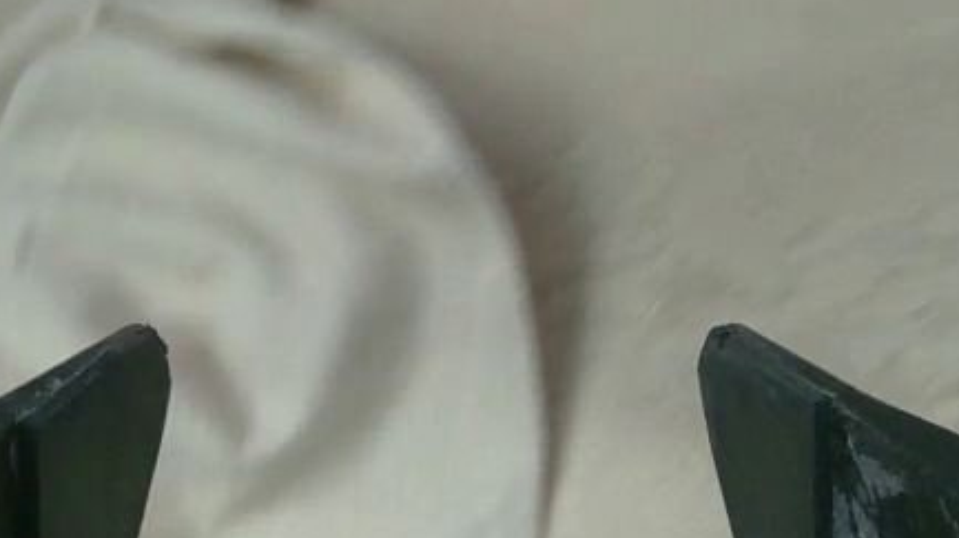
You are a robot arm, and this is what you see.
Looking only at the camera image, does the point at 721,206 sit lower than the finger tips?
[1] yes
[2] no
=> [2] no
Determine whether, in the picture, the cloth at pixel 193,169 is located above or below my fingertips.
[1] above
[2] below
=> [1] above
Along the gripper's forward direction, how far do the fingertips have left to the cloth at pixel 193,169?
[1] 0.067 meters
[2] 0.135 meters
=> [2] 0.135 meters
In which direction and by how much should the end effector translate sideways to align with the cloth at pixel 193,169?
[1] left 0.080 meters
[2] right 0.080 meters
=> [1] left 0.080 meters
